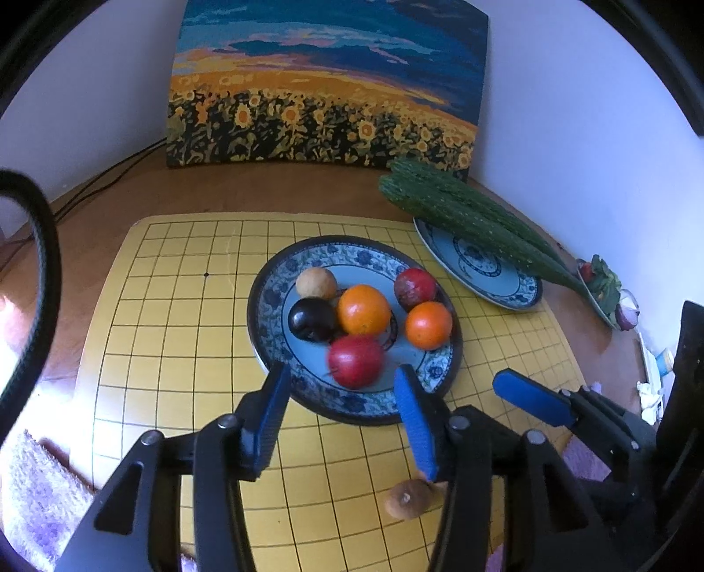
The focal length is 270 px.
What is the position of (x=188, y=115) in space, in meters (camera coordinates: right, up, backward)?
(-0.191, 0.232, -0.238)

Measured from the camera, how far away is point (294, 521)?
0.334 feet

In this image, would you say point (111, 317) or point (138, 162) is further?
point (138, 162)

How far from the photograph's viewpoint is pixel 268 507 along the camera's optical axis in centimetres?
10.4

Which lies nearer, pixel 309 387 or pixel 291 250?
pixel 309 387

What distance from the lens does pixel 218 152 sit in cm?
28.3

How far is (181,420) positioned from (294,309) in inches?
3.66

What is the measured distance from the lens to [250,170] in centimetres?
29.5

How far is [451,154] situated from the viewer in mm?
385

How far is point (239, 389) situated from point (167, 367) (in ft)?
0.159

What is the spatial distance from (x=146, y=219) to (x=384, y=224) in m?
0.243

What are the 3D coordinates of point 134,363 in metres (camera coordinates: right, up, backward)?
(-0.128, -0.039, -0.129)

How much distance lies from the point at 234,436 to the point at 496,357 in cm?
20.7

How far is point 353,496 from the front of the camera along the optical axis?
4.59 inches

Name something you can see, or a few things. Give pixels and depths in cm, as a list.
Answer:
- dark plum (313, 319): 15.0 cm
- tan fruit (316, 284): 16.6 cm
- yellow grid mat (176, 335): 14.9 cm
- blue-patterned plate (343, 407): 13.8 cm

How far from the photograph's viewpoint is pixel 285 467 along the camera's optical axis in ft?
0.393

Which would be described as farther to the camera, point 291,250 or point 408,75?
point 408,75

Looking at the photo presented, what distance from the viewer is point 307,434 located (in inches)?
5.27
